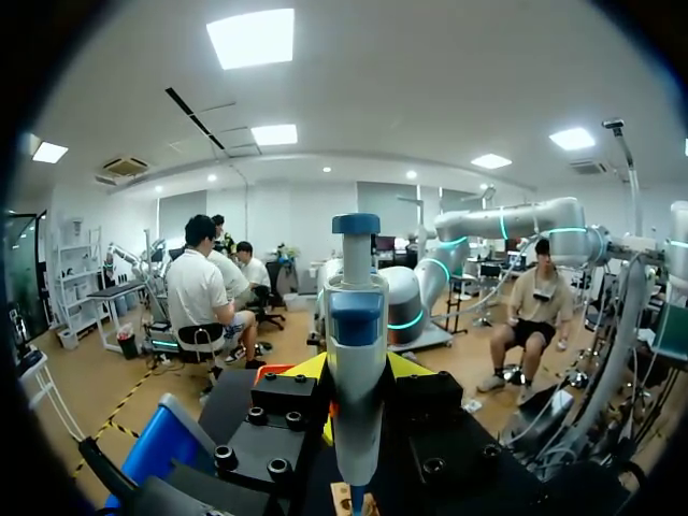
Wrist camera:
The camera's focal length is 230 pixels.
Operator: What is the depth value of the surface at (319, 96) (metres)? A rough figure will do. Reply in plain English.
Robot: In camera coordinates, the surface at (319, 96) has a depth of 1.80 m.
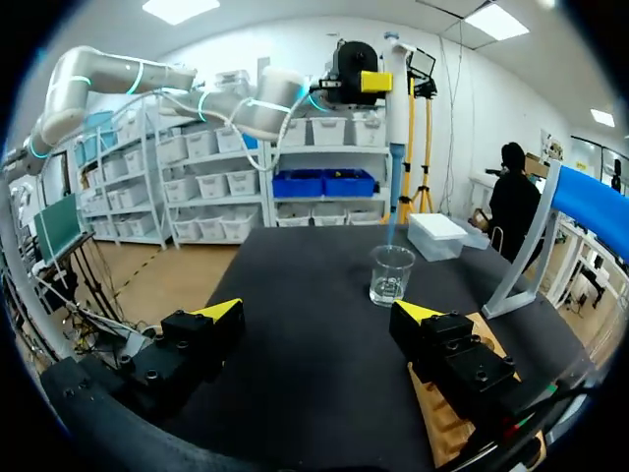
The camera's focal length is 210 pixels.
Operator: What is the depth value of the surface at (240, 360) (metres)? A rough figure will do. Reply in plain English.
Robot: In camera coordinates, the surface at (240, 360) has a depth of 0.21 m.
